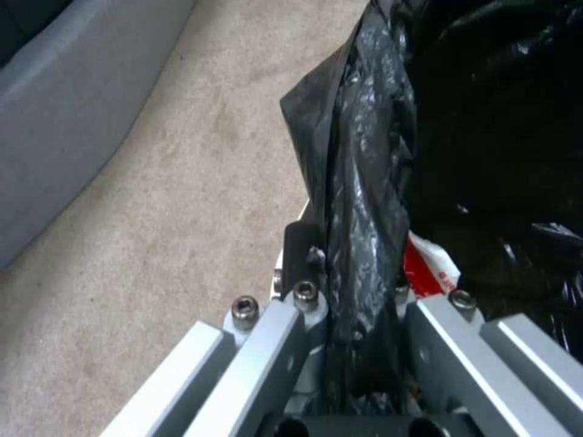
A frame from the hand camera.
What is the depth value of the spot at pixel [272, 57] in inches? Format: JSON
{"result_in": 26.7}

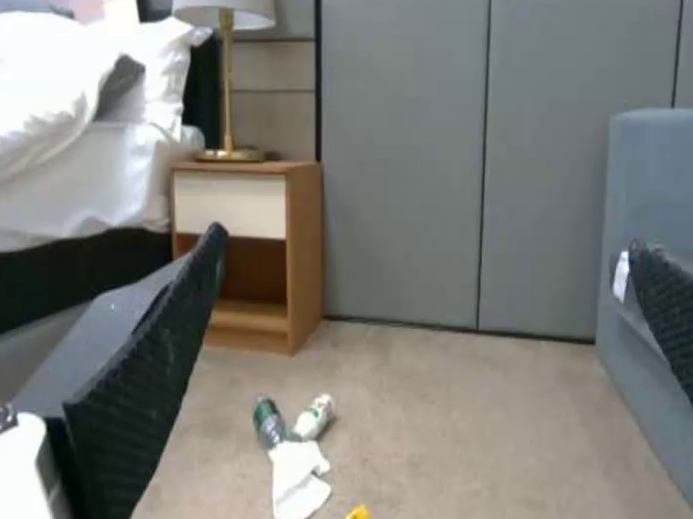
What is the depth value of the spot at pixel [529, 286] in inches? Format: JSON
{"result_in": 57.8}

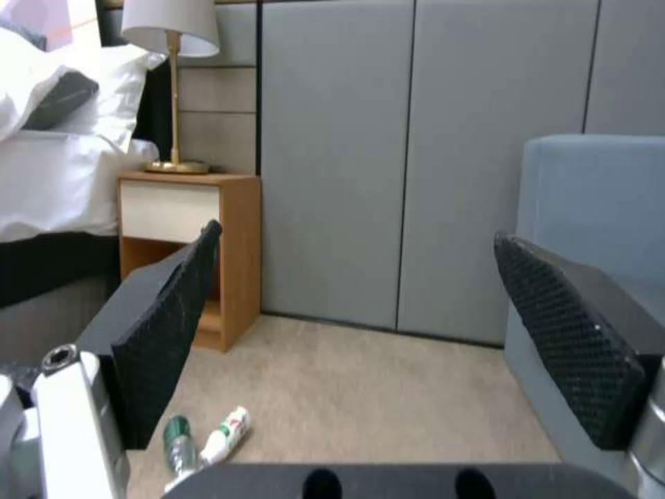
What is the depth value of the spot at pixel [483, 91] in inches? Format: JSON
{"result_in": 43.0}

